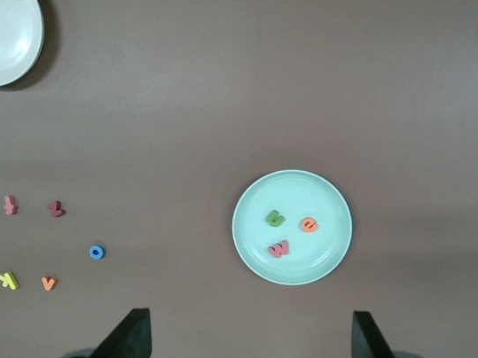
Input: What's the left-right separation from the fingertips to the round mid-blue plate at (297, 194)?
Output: My estimate is 4.9 cm to the right.
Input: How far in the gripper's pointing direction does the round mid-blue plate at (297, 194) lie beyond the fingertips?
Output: Roughly 41.5 cm ahead of the tips.
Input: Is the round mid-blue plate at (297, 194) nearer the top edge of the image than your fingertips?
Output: Yes.
